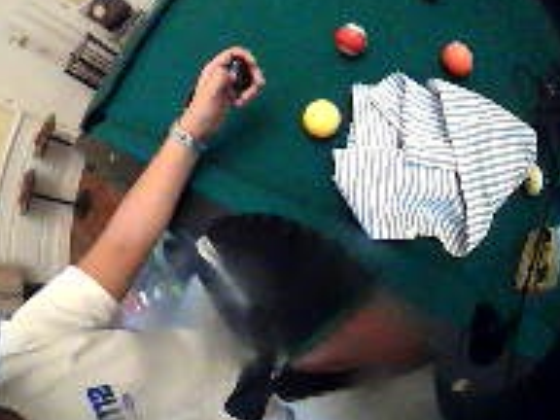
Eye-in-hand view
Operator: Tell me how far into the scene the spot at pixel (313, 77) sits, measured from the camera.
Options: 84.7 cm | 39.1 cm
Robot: 39.1 cm
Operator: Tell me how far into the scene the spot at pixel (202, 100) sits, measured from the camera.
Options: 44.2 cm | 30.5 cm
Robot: 30.5 cm
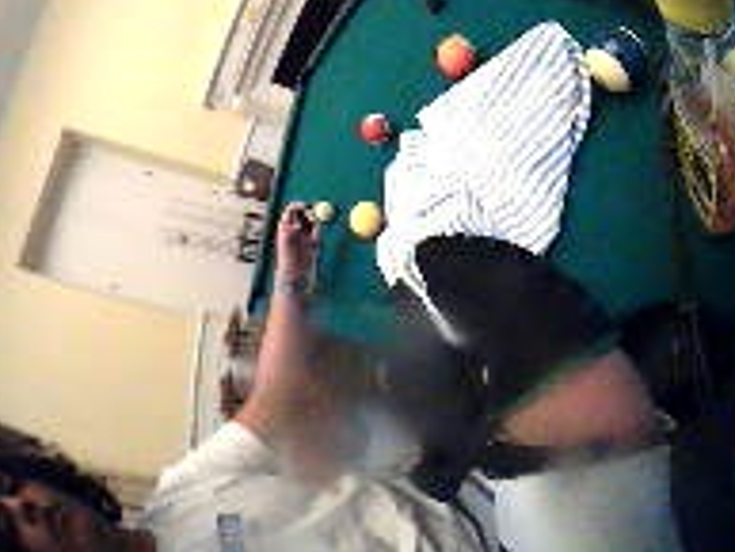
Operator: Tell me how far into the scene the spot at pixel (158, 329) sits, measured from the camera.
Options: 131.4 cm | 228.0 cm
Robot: 228.0 cm
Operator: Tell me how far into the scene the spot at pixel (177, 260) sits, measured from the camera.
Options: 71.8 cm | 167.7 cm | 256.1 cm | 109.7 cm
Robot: 256.1 cm
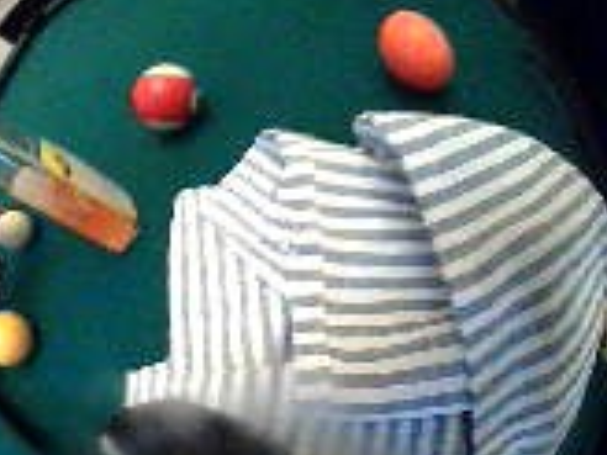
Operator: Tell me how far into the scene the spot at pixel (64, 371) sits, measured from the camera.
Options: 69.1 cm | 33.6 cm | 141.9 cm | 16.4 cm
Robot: 16.4 cm
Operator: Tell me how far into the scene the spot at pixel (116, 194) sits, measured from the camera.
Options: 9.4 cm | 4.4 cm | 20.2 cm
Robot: 20.2 cm
